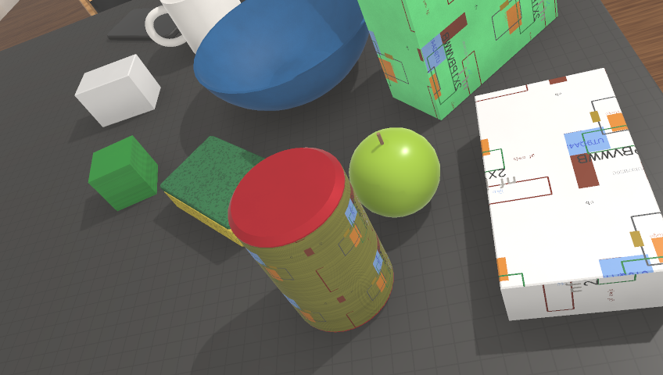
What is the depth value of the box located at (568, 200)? 0.332 m
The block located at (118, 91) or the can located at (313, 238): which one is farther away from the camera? The block
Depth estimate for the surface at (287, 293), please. 0.347 m
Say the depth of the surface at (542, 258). 0.313 m
